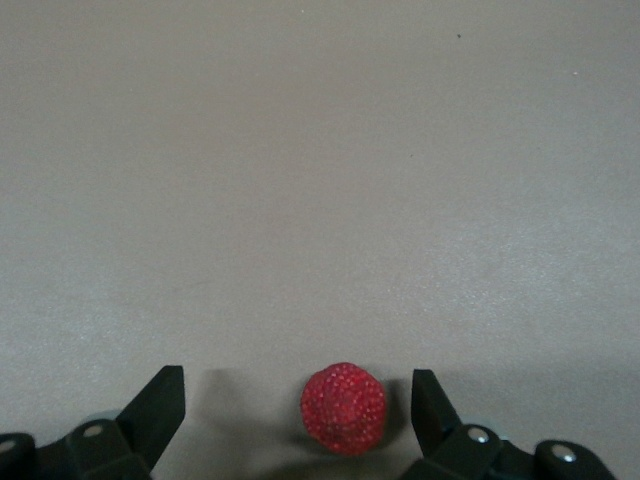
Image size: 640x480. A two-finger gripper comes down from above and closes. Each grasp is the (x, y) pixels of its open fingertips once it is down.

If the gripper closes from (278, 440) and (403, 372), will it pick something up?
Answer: Yes

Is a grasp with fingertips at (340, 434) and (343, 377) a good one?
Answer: No

